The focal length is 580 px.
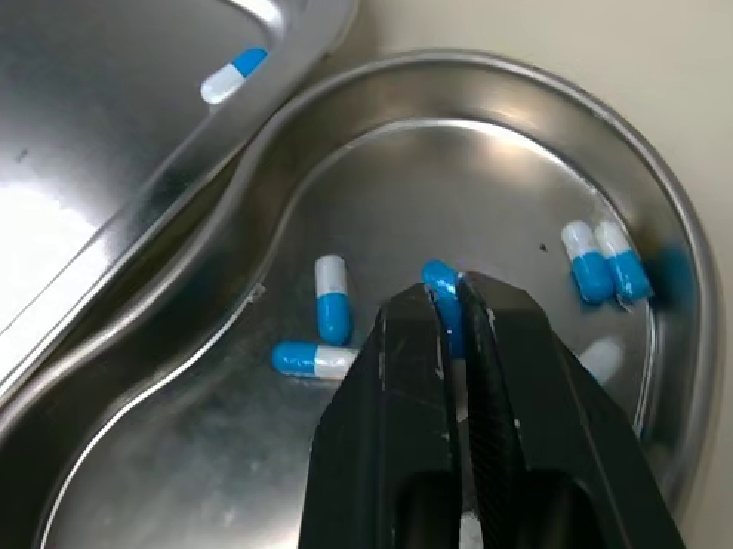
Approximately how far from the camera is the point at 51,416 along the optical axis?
4.76 inches

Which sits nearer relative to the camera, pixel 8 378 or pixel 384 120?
pixel 8 378

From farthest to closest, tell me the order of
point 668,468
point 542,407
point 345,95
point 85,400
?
point 345,95, point 85,400, point 668,468, point 542,407

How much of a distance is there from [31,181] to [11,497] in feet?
0.299

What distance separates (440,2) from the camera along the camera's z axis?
17.8 centimetres

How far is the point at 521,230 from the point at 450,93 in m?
0.040

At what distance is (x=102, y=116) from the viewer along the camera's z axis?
176 millimetres

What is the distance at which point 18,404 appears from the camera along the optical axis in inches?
4.60

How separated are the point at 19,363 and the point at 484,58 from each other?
0.415 feet

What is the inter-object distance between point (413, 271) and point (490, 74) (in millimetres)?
55

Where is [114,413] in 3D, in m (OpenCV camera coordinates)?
(-0.056, 0.031, 0.131)

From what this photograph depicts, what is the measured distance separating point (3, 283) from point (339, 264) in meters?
0.090

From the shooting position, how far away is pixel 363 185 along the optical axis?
0.496ft

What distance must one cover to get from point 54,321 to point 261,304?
0.044 m

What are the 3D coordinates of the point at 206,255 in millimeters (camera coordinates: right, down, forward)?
(-36, -4, 131)

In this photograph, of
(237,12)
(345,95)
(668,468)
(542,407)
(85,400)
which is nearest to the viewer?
(542,407)

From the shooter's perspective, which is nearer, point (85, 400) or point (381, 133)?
point (85, 400)

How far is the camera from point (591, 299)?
0.431 ft

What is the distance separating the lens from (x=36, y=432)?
119 millimetres

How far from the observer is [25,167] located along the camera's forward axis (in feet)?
0.559

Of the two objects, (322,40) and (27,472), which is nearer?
(27,472)

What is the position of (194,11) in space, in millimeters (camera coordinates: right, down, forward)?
(-57, -88, 191)

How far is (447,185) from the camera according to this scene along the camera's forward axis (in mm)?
149
